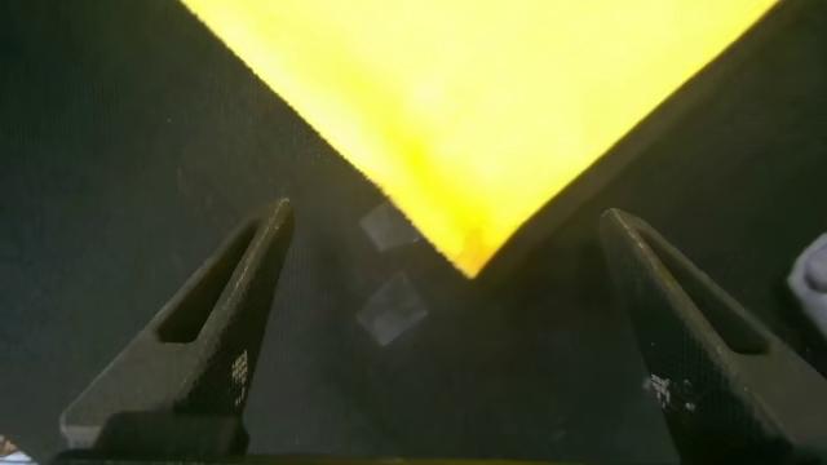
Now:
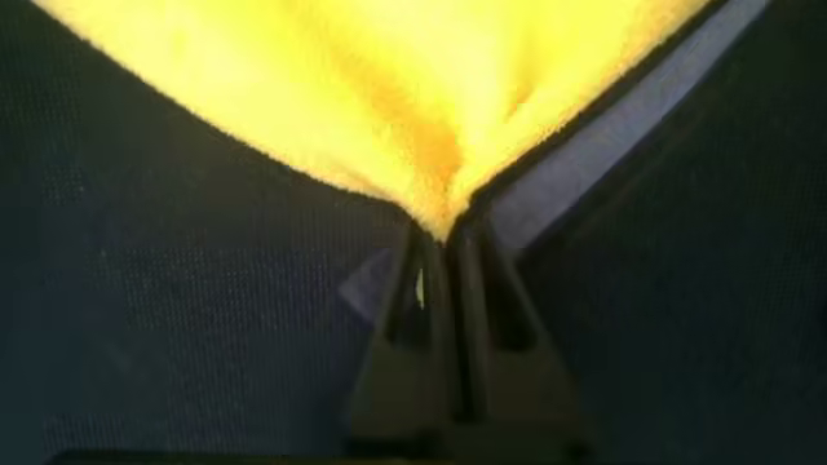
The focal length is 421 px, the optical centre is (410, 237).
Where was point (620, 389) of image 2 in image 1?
[585, 336]
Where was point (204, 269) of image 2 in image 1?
[256, 194]
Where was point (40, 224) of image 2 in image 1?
[138, 145]
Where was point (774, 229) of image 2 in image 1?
[731, 212]
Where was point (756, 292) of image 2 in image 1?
[711, 265]
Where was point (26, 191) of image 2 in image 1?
[131, 119]
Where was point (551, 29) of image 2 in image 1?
[551, 24]
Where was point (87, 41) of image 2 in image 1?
[189, 7]
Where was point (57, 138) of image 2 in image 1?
[158, 80]
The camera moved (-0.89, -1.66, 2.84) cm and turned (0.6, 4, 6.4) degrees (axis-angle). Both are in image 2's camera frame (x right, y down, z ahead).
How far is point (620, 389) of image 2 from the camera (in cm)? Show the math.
In image 1: (585, 336)
Lens distortion: small
Corrected for the turn = (585, 336) rotated by (-0.6, -4, -6.4) degrees = (562, 320)
Disparity in y = 320 − 389 = -69 px
Pixels from centre = 320 − 237 = 83 px
Depth = (focal length × move down − pixels from centre × move ahead) ÷ disparity = (421 × (-1.66) − 83 × 2.84) ÷ (-69) = (-698.86 − 235.72) ÷ (-69) = -934.58 ÷ (-69) = 13.5 cm
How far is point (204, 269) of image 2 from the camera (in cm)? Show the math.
In image 1: (256, 194)
Lens distortion: small
Corrected for the turn = (256, 194) rotated by (-0.6, -4, -6.4) degrees = (218, 217)
Disparity in y = 217 − 269 = -52 px
Pixels from centre = 217 − 237 = -20 px
Depth = (focal length × move down − pixels from centre × move ahead) ÷ disparity = (421 × (-1.66) − (-20) × 2.84) ÷ (-52) = (-698.86 − (-56.8)) ÷ (-52) = -642.06 ÷ (-52) = 12.3 cm
